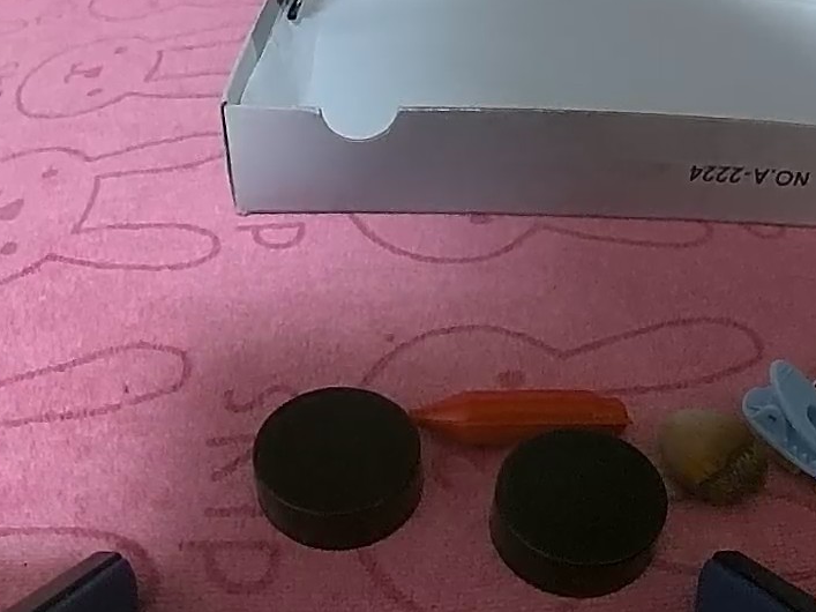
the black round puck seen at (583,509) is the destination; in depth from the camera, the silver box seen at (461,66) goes closer
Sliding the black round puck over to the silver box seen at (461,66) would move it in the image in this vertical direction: up.
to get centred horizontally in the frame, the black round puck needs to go left.
